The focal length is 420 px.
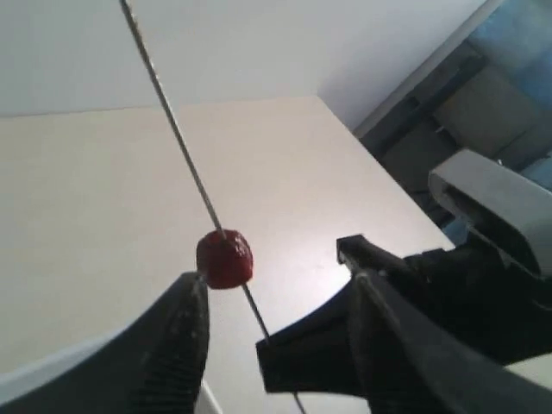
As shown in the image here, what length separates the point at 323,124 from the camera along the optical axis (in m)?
0.829

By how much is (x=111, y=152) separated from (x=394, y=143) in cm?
224.3

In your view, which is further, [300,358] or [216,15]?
[216,15]

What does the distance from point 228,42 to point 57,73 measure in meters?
0.216

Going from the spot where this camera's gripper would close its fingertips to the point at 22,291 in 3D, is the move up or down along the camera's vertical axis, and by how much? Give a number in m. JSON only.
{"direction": "down", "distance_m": 0.043}

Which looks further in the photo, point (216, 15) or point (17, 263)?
point (216, 15)

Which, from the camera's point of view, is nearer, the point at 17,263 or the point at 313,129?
the point at 17,263

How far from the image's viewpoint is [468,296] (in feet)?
0.606

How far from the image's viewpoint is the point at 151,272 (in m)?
0.386

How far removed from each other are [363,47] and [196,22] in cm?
48.7

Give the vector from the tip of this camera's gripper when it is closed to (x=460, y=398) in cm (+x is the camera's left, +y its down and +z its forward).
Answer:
(-2.4, -0.2, -5.9)

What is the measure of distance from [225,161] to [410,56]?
0.808 m

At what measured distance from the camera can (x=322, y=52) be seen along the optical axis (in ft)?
2.468

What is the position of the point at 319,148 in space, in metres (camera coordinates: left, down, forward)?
(-0.080, -0.070, 0.752)

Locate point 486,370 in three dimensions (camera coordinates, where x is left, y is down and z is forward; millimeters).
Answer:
(-34, 29, 69)

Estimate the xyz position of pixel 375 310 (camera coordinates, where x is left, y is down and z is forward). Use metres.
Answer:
(-0.023, 0.028, 0.096)

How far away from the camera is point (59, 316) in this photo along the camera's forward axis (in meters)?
0.315

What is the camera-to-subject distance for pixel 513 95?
3.391m

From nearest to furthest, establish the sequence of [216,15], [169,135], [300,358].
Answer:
[300,358], [216,15], [169,135]

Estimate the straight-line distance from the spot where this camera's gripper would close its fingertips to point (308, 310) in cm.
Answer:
36.9

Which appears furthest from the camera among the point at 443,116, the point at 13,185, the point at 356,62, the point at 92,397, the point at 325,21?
the point at 443,116

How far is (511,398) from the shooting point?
0.198 ft

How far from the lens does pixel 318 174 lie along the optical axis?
0.689 metres

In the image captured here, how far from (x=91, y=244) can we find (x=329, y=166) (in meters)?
0.446

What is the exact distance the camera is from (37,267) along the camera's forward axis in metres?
0.329

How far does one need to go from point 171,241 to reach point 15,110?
19.0 cm

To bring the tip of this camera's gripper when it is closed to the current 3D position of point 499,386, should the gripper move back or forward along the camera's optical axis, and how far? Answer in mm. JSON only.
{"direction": "back", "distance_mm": 56}
